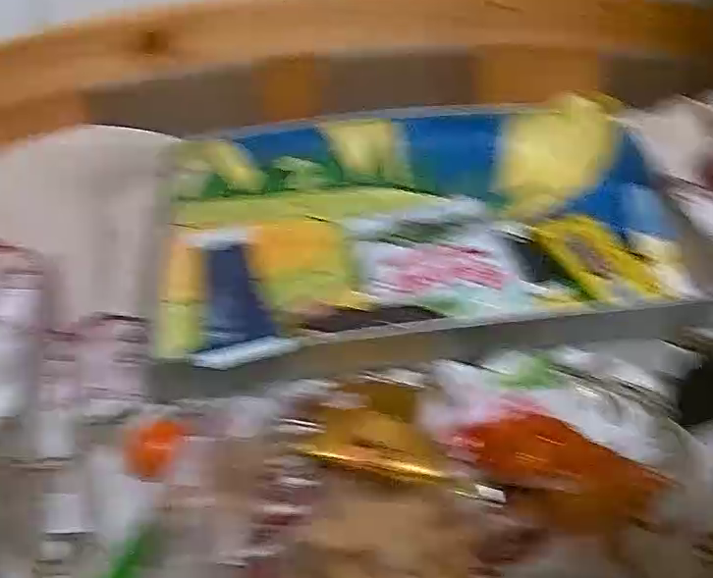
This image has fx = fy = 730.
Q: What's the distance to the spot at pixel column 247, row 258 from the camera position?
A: 0.476 metres
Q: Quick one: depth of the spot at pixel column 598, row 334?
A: 0.406 metres
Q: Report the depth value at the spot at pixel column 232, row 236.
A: 0.521 metres
